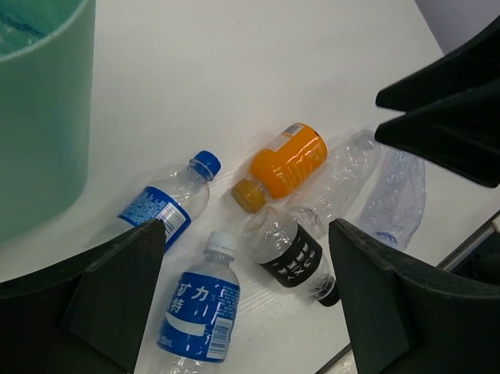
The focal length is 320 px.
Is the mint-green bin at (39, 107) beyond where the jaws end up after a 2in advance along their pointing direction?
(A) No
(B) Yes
(A) No
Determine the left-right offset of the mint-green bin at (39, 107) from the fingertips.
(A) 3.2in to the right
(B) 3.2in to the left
(B) 3.2in to the left
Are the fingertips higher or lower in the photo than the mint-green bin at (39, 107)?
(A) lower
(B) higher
(A) lower
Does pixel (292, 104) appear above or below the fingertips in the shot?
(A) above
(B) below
(A) above
